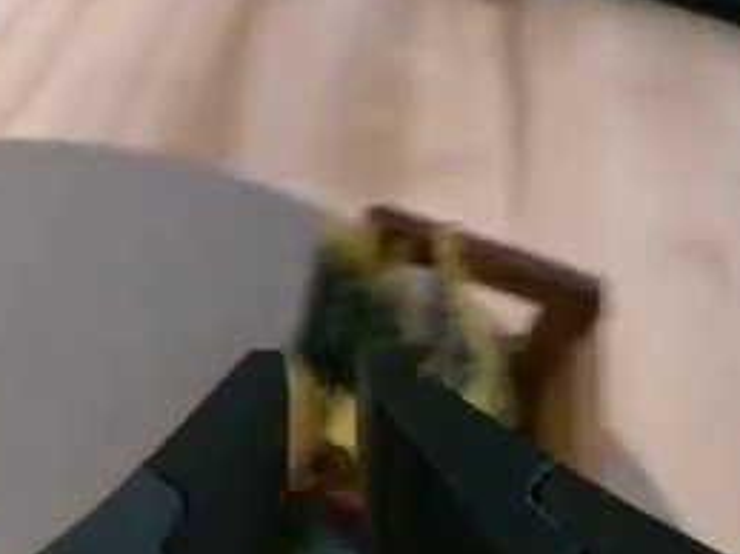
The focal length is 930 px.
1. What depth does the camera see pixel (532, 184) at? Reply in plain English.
39.9 cm.
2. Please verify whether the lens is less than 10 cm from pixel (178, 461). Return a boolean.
true
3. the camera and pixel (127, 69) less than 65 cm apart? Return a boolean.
true
